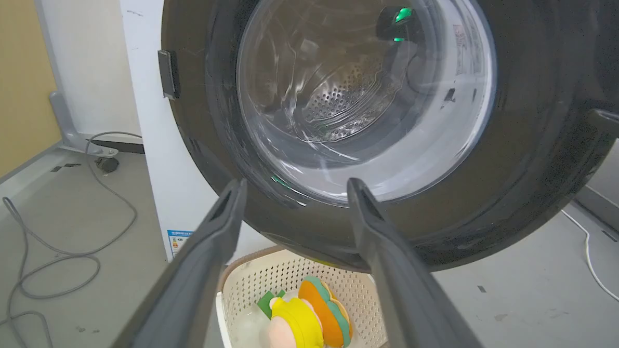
Find the distance between pixel (199, 74) and the camera. In metres, please. Tell me briefly.
Answer:
Roughly 0.339 m from the viewpoint.
Find the distance between the basket at (355, 297) and the camera. In metres, please. Tell me briefly.
Answer:
Roughly 0.556 m from the viewpoint.
Find the distance between pixel (147, 125) and the camera. In metres, please. Tell me briefly.
Answer:
Roughly 0.397 m from the viewpoint.
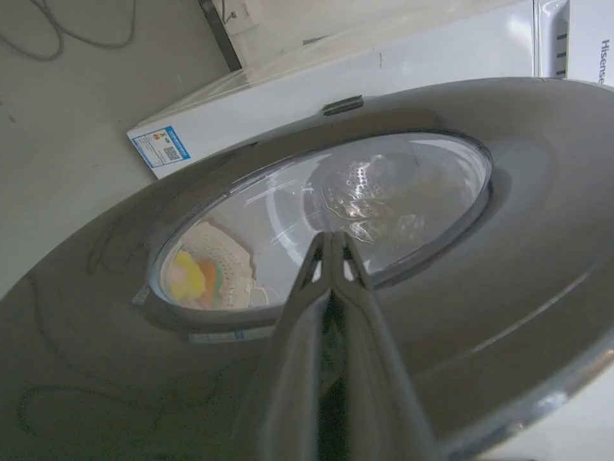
Find the distance between pixel (148, 115) and the camera. In metres, please. Tell me briefly.
Answer:
Roughly 0.710 m from the viewpoint.
Find the distance between pixel (180, 97) and the camera. In metres, please. Tell me briefly.
Answer:
Roughly 0.790 m from the viewpoint.
Find the distance between pixel (204, 34) and the camera. In metres, please. Tell me briefly.
Answer:
Roughly 0.876 m from the viewpoint.
